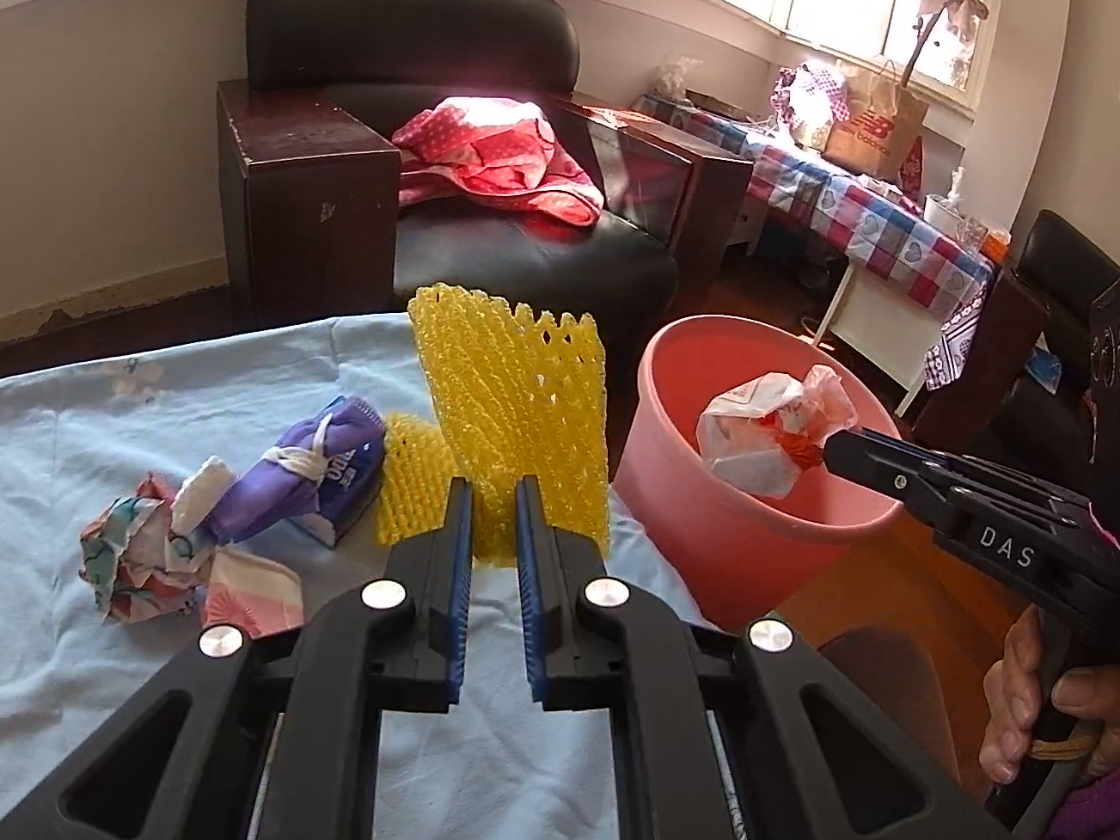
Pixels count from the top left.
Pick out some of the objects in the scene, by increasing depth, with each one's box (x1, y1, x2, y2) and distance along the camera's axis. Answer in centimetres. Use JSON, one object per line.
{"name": "white plastic bag", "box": [697, 365, 857, 498], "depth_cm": 19.8}
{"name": "purple plastic package", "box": [200, 395, 384, 545], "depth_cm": 23.2}
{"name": "pink plastic bucket", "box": [615, 316, 900, 629], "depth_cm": 28.0}
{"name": "red cloth", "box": [392, 97, 603, 226], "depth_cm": 94.2}
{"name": "checkered tablecloth", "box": [636, 95, 994, 322], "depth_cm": 110.8}
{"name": "brown paper bag", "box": [823, 63, 928, 181], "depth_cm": 125.7}
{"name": "white plastic bag", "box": [650, 56, 701, 103], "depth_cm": 164.5}

